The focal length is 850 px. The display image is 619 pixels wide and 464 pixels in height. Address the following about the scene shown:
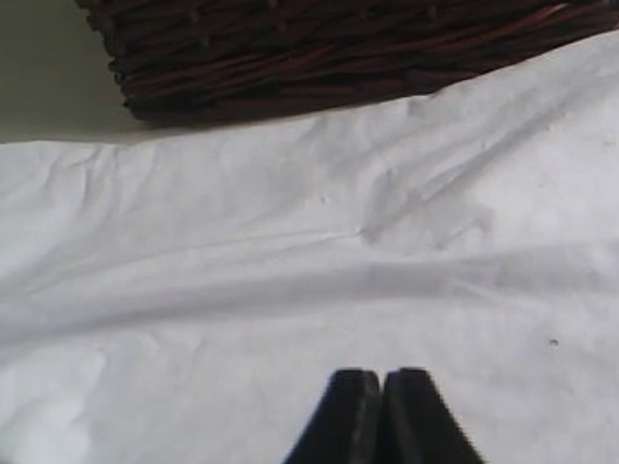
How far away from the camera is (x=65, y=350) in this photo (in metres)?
0.371

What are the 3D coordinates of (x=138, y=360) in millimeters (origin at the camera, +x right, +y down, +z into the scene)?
(-69, 52, 358)

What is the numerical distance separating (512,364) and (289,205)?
0.142m

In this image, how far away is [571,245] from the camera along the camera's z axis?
0.346 m

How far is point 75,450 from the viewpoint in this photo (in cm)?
33.2

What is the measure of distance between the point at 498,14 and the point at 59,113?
10.82 inches

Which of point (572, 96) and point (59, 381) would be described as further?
point (572, 96)

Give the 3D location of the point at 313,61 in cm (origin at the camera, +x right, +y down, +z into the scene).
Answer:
(0.2, -9.0, 44.9)

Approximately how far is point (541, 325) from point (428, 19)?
7.10 inches

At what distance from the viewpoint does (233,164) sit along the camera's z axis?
1.460 ft

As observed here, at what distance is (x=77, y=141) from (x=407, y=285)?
243 millimetres

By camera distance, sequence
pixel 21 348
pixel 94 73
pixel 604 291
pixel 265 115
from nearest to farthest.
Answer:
pixel 604 291
pixel 21 348
pixel 265 115
pixel 94 73

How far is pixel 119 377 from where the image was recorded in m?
0.353

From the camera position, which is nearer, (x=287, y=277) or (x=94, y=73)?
(x=287, y=277)

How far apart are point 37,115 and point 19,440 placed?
259 mm

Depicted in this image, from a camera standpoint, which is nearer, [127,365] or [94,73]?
[127,365]

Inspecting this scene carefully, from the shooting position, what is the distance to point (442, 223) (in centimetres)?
37.5

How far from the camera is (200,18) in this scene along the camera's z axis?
1.447 ft

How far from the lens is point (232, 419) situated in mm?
324

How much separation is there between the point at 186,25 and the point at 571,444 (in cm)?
28.4

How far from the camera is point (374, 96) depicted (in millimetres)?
459

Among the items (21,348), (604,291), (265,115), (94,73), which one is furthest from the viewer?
(94,73)

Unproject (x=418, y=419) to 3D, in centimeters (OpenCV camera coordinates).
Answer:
(1.3, 2.2, 9.9)
